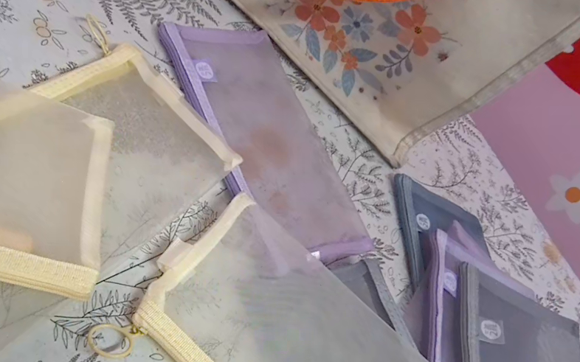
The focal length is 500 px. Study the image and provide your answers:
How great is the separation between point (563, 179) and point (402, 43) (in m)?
0.340

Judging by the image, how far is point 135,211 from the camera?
0.293 m

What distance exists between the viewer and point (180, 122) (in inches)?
13.92

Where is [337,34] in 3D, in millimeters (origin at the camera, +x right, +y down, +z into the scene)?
(39, -124, 481)

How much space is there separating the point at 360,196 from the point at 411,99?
3.86 inches

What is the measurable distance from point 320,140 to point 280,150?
0.188 ft

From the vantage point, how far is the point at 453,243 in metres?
0.455

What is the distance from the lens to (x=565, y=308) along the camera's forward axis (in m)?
0.552

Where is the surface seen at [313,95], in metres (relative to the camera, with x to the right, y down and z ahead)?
(0.017, -0.073, 0.481)

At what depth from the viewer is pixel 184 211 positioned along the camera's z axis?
0.316m

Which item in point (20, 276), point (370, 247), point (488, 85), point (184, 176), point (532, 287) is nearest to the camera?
point (20, 276)

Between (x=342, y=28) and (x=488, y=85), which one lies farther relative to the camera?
(x=342, y=28)

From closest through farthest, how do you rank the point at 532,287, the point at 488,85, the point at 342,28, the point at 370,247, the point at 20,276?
the point at 20,276 < the point at 370,247 < the point at 488,85 < the point at 342,28 < the point at 532,287

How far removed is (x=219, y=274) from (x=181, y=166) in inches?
2.97

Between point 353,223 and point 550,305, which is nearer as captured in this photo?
point 353,223

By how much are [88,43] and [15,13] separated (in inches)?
1.95

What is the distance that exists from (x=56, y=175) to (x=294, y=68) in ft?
0.891

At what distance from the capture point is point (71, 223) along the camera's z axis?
10.36 inches

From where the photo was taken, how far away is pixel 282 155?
0.404 meters

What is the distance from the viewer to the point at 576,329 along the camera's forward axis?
1.758ft

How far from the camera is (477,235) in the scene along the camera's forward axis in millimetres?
511

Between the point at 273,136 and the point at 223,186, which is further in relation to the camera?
the point at 273,136

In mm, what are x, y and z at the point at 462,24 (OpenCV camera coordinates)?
(126, -108, 409)
